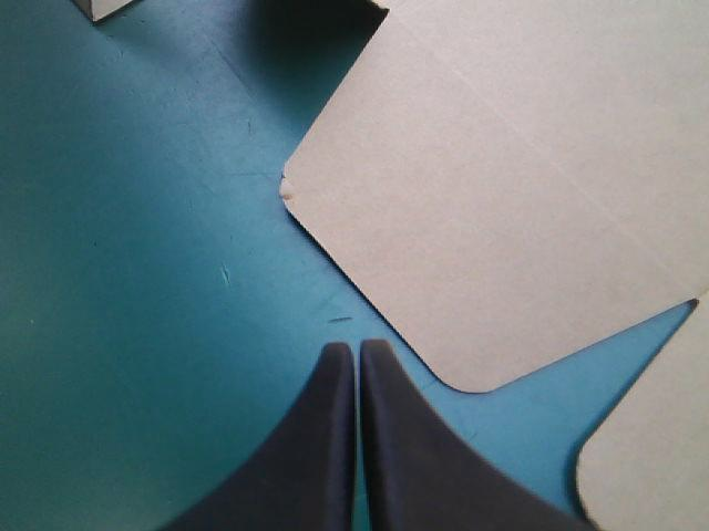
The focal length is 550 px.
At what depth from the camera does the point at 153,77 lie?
264 millimetres

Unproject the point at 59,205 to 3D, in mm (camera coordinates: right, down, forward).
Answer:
(-128, -15, 243)

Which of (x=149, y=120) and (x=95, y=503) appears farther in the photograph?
(x=149, y=120)

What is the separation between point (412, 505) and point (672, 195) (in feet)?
0.722

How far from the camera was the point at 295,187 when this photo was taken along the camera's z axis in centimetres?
24.2

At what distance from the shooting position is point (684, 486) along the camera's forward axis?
0.657ft

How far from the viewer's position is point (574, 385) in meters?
0.213

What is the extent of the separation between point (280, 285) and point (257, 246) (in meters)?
0.021

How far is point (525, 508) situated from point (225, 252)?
0.620 feet

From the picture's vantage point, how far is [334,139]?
0.816 feet

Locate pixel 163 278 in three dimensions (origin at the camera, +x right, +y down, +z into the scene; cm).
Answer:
(-7.8, 1.7, 23.1)

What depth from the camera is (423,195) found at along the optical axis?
23.9 centimetres

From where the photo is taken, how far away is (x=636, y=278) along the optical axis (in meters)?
0.224

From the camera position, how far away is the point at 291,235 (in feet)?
0.774

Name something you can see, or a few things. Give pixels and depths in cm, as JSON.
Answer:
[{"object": "box", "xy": [497, 199], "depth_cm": 23.6}]

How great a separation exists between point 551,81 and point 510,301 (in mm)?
104
